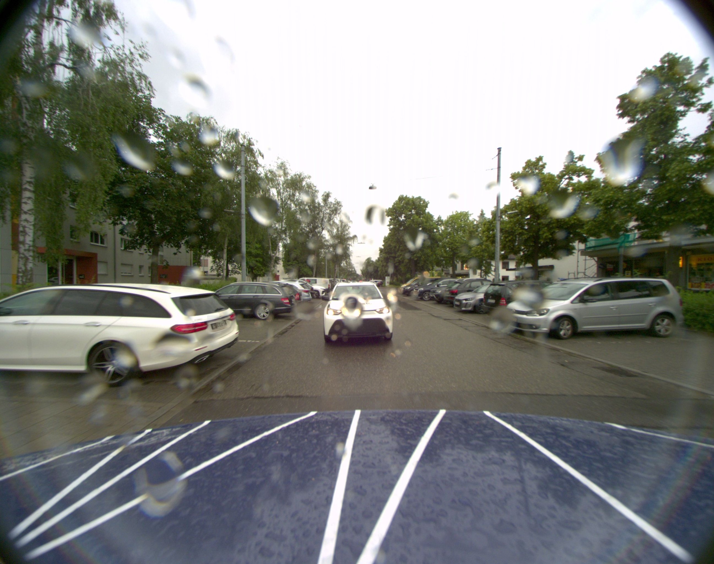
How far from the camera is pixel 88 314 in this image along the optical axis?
3744 millimetres

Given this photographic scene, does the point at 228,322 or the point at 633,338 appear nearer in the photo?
the point at 228,322

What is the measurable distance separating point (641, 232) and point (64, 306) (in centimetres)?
2238

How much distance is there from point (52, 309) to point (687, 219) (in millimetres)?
18775

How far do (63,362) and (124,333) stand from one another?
2.88 feet

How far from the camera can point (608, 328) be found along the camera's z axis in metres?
6.65

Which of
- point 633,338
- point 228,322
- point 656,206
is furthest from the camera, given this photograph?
point 656,206

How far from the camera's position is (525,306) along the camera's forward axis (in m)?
7.63

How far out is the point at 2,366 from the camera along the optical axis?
3.56 metres

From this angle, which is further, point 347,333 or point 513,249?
point 513,249

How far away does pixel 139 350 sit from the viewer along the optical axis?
3.59 m

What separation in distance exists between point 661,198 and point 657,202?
0.82ft

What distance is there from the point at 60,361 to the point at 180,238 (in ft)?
73.2

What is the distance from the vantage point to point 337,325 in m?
5.74

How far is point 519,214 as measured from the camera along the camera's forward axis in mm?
18788

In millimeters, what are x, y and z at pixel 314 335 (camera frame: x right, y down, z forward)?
(-1378, 1586, 7864)

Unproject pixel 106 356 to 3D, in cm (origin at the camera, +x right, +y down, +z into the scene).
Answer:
(-357, 102, 355)

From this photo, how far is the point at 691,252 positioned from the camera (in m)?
15.4

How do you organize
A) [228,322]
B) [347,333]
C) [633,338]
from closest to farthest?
[228,322] → [347,333] → [633,338]

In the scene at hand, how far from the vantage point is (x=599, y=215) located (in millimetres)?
12196

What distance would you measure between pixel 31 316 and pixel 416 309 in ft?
42.9

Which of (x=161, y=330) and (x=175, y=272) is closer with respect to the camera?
(x=161, y=330)

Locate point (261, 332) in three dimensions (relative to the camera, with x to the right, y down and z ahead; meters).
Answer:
(-3.17, 1.55, 8.21)
